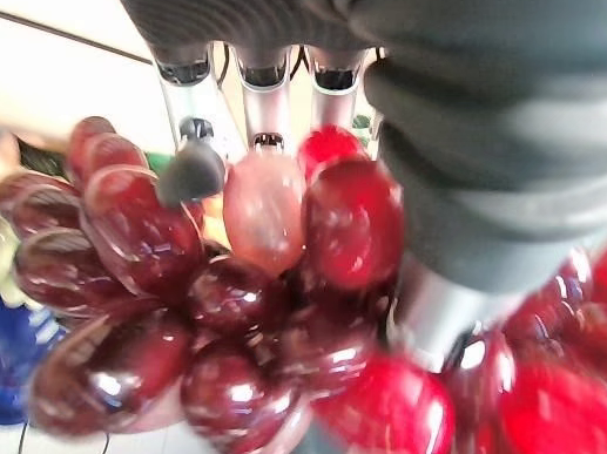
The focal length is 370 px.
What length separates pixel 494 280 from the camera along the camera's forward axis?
0.223 feet

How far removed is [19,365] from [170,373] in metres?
0.38

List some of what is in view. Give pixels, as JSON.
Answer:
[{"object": "grapes", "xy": [257, 314]}]

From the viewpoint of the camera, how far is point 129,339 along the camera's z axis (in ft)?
0.28

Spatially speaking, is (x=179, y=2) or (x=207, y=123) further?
(x=207, y=123)

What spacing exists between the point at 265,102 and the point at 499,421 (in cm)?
12.5

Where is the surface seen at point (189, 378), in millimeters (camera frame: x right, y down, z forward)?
(-27, 37, 88)

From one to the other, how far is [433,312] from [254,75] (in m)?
0.10

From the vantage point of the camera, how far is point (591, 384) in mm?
98

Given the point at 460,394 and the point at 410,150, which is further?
the point at 460,394

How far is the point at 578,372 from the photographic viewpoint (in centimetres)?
10.6

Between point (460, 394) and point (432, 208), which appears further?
point (460, 394)

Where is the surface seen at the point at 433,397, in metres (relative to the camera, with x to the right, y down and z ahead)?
(0.034, 0.044, 0.096)

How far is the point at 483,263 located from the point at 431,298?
17mm

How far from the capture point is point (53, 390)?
0.08m

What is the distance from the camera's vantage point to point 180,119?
0.12 m

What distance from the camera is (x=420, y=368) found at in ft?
0.32

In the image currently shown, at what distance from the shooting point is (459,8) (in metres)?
0.04
